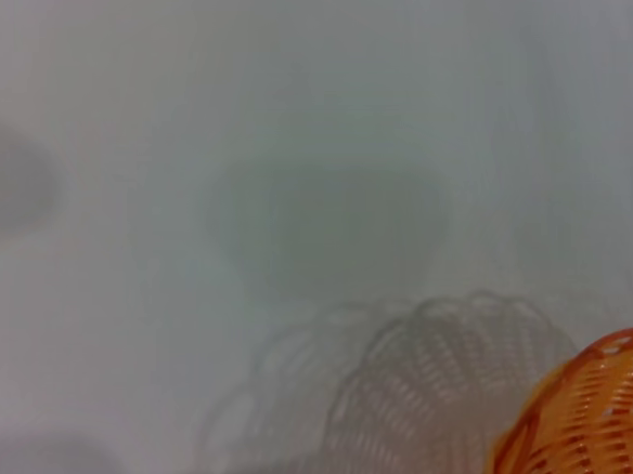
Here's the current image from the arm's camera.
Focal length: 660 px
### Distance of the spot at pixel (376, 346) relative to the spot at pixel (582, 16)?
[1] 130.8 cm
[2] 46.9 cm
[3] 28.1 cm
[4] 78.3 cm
[3] 28.1 cm

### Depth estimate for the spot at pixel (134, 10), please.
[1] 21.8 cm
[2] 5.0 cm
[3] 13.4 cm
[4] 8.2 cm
[1] 21.8 cm

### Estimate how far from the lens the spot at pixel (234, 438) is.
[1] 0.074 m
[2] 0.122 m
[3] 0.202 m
[3] 0.202 m

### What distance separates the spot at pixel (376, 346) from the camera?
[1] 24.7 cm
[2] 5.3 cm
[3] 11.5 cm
[1] 24.7 cm

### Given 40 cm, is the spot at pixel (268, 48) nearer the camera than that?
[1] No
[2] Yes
[2] Yes

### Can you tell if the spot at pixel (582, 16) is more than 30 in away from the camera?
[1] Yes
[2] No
[2] No

